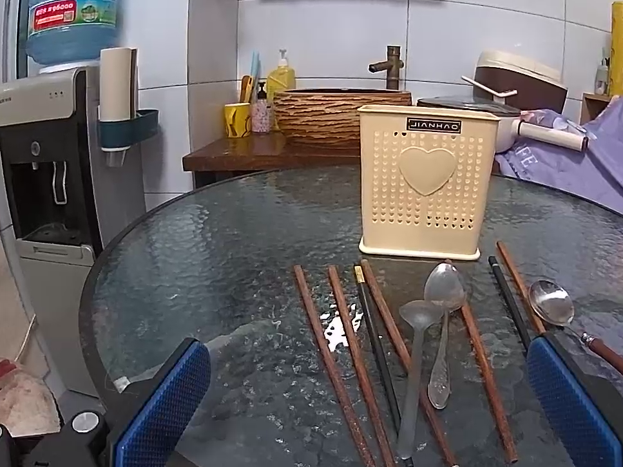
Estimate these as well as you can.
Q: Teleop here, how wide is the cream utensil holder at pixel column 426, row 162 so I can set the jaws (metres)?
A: 0.131
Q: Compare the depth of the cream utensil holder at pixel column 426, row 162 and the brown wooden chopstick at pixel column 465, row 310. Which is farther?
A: cream utensil holder
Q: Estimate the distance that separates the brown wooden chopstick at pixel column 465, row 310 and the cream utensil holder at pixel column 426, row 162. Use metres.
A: 0.151
